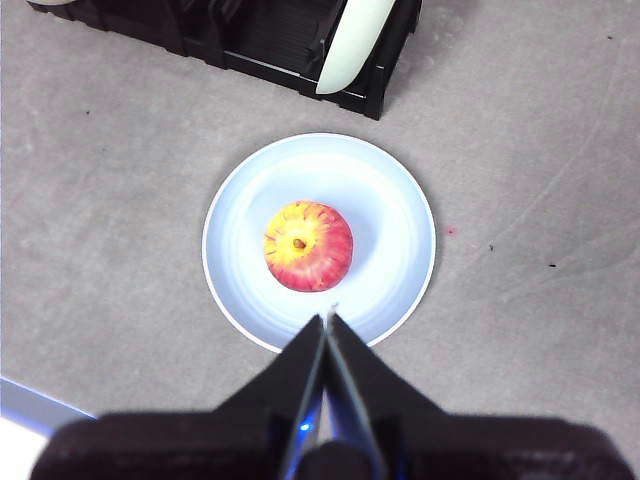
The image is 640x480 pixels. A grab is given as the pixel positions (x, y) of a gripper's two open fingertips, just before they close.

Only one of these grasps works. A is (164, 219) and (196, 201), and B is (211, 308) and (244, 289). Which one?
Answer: B

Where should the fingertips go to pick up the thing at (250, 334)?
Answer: [[360, 185], [378, 139]]

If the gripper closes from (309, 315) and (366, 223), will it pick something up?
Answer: No

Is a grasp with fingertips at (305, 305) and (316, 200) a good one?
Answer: Yes

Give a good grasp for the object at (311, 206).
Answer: [[256, 268], [360, 232]]

